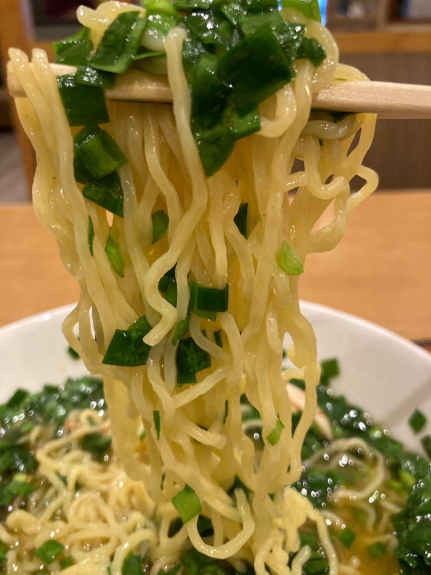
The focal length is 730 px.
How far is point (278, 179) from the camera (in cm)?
18.0
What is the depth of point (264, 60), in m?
0.166
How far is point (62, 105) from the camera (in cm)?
17.1
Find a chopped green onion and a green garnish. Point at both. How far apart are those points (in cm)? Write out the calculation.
Chopped green onion: at (255, 69), depth ≈ 16.7 cm
Green garnish: at (119, 43), depth ≈ 17.0 cm
Gap across the image ≈ 3.2 cm
Depth gap = 17.0 - 16.7 = 0.3 cm
Total distance = sqrt(gap across the image^2 + depth gap^2) = sqrt(3.2^2 + 0.3^2) = 3.2 cm
